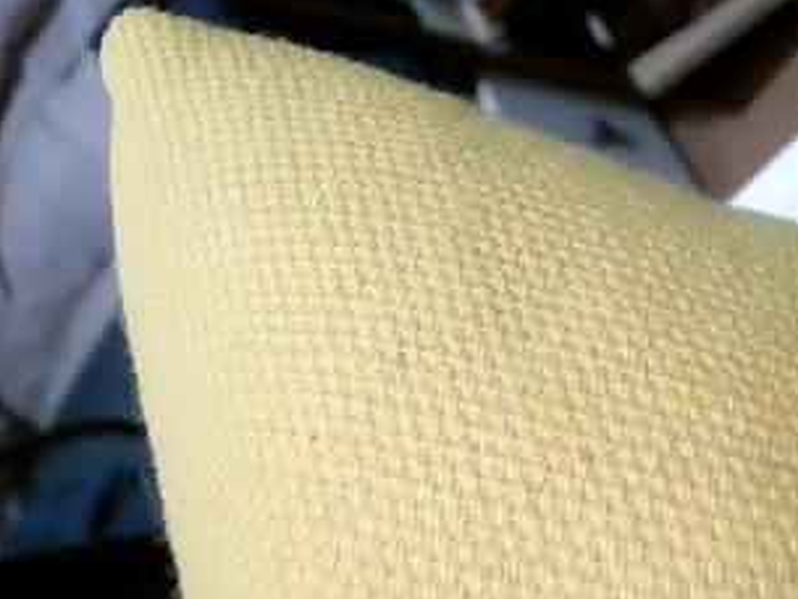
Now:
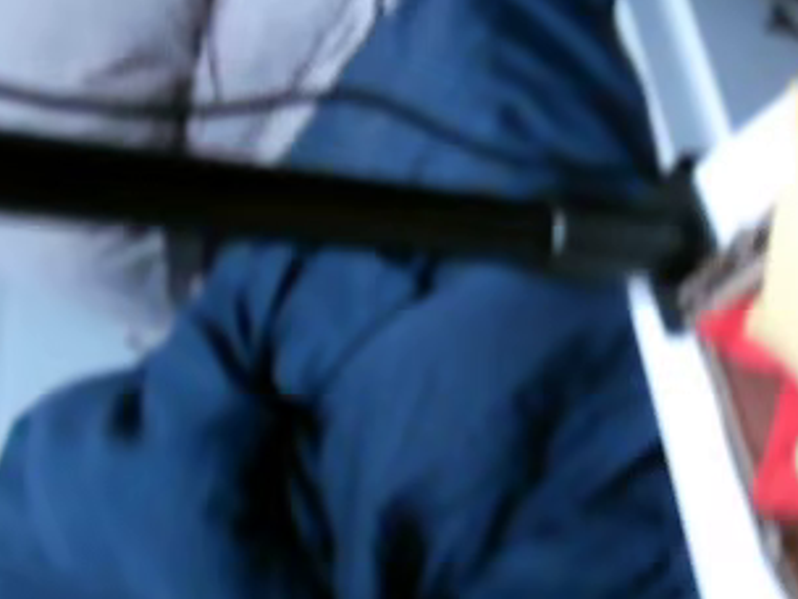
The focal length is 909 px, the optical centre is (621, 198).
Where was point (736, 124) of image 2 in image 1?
hidden
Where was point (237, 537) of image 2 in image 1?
out of view
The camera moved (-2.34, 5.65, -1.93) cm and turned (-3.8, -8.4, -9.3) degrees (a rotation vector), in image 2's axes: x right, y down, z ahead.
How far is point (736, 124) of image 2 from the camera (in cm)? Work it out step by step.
Same point in image 1: hidden, so can't triangulate
Depth by eye ≈ 70.9 cm
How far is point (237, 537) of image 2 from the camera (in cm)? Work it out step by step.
Same point in image 1: out of view, so can't triangulate
Depth by eye ≈ 51.8 cm
